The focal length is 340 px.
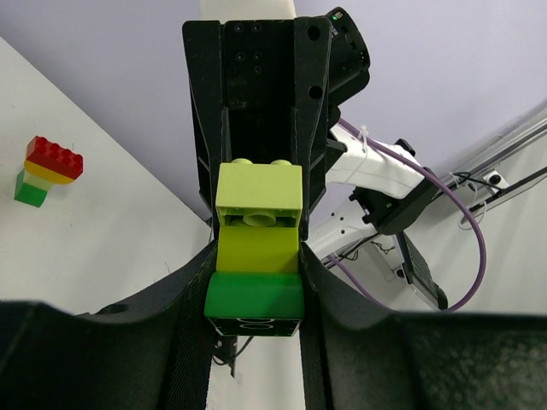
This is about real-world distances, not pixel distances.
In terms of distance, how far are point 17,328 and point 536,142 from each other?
1048 mm

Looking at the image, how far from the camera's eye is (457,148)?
2.718 ft

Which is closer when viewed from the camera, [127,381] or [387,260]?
[127,381]

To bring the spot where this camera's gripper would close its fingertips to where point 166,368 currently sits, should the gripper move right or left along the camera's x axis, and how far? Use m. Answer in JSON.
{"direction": "left", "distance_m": 0.016}

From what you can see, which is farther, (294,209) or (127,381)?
(294,209)

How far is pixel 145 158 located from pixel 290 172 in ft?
2.38

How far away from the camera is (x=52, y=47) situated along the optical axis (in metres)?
0.65

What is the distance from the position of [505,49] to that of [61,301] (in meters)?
0.94

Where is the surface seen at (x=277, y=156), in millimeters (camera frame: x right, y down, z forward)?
(3, -32, 212)

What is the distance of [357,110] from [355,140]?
40.1 cm

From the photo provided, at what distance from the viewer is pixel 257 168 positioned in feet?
0.40

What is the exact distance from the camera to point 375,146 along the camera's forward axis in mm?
416

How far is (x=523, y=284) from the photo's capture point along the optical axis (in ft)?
3.92

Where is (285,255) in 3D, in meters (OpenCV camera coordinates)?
(0.005, 0.018, 0.125)

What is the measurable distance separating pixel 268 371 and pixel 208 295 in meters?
0.66

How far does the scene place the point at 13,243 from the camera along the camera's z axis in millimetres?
404

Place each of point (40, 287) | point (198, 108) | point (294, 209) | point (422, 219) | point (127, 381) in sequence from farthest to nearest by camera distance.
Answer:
point (422, 219) → point (40, 287) → point (198, 108) → point (294, 209) → point (127, 381)

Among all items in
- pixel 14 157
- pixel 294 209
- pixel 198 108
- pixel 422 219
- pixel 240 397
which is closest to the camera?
pixel 294 209

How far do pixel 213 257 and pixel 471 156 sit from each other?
0.90 meters

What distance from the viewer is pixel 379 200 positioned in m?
0.51

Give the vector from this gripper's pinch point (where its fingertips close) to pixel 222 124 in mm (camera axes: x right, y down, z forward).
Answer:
(-20, -61, 25)

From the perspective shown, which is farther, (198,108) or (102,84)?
(102,84)

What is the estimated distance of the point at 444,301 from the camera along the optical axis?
3.325 ft

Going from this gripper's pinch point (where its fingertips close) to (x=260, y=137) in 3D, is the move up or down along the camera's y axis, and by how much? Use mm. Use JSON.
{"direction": "up", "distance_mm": 61}

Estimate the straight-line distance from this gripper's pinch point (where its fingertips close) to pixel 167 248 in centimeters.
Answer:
53.8

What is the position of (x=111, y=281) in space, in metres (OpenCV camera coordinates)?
(-0.237, 0.109, 0.489)

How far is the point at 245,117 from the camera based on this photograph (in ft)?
0.66
